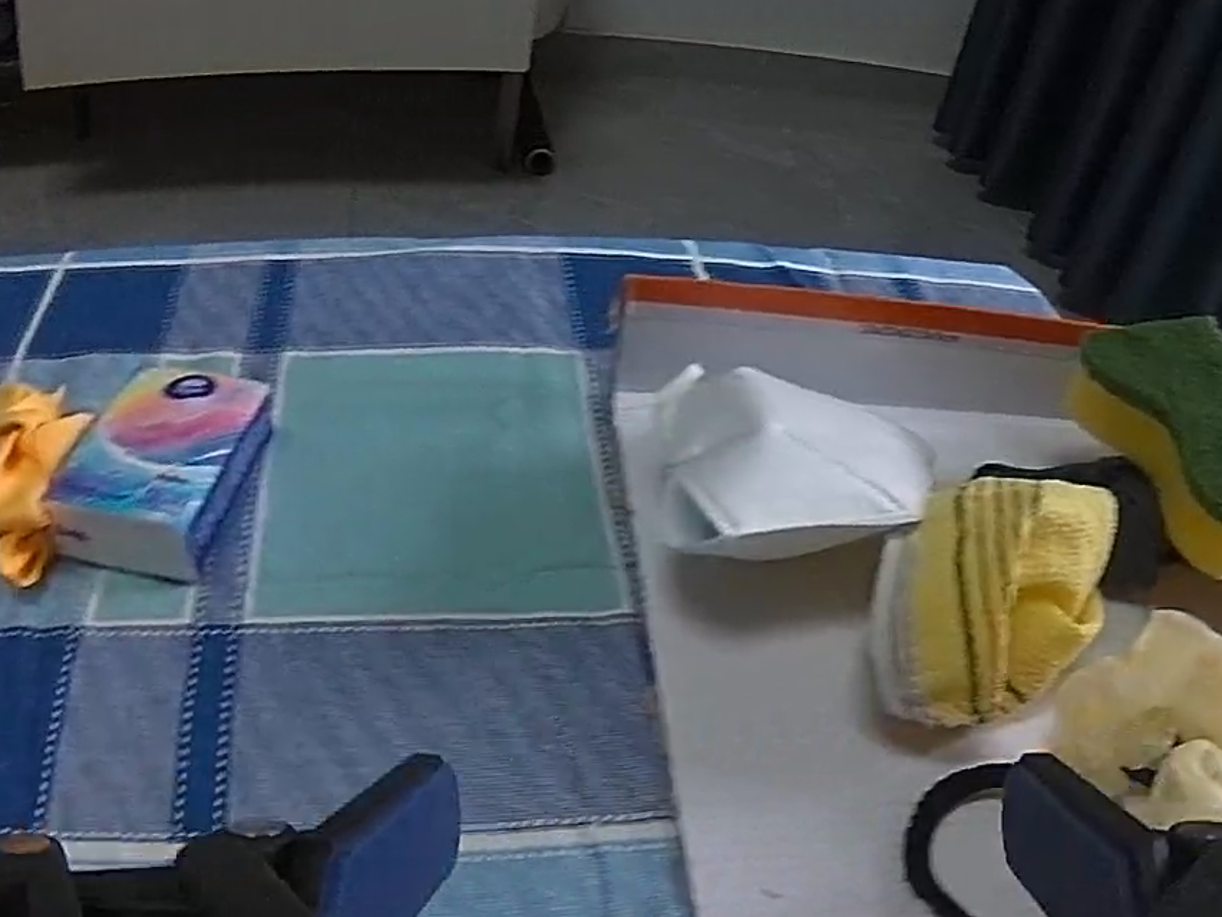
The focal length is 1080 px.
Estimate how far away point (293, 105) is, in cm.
132.1
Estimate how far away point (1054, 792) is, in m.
0.12
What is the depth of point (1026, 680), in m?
0.29
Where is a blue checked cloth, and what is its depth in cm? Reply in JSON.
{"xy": [195, 693], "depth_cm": 26.1}
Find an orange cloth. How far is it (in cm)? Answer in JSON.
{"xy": [19, 482], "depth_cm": 26.8}
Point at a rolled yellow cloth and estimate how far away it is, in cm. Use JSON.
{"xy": [998, 612], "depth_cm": 26.4}
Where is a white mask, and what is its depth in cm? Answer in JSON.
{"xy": [782, 467], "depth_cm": 29.0}
